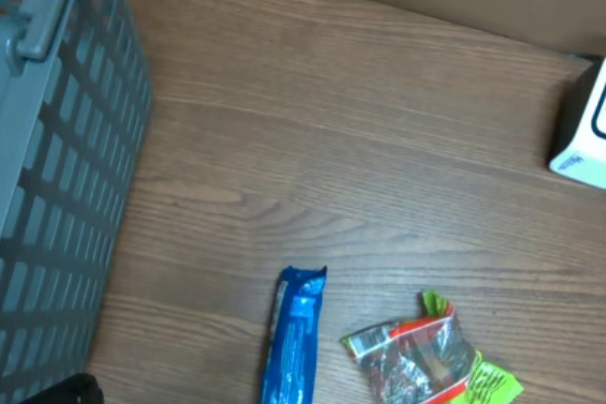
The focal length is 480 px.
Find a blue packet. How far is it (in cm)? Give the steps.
Pixel: (289, 379)
Edges: (265, 367), (314, 374)
Size in pixels = √((314 − 265)² + (374 − 367)²) = 49 px
True size ≈ 4.5 cm
Depth = focal length × true size ÷ size in pixels = 480 × 4.5 ÷ 49 = 44.1 cm
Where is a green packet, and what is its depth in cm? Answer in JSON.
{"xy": [444, 393], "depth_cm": 43.7}
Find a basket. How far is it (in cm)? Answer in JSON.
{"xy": [15, 81], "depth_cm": 20.9}
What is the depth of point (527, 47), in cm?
56.2
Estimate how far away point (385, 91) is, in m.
0.527
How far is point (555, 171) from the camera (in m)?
0.533
